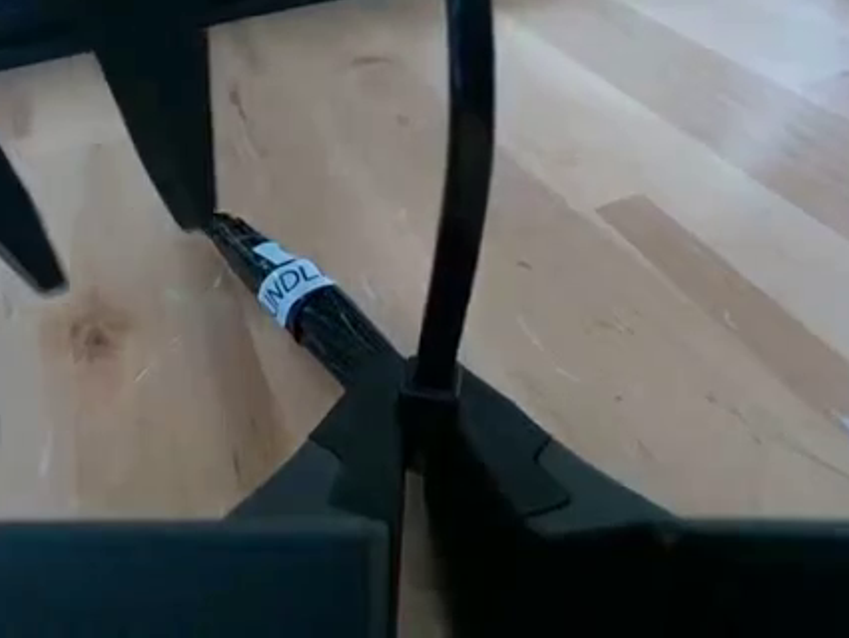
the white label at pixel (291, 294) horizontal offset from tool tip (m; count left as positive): 0.023
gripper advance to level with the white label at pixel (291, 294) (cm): 2.6
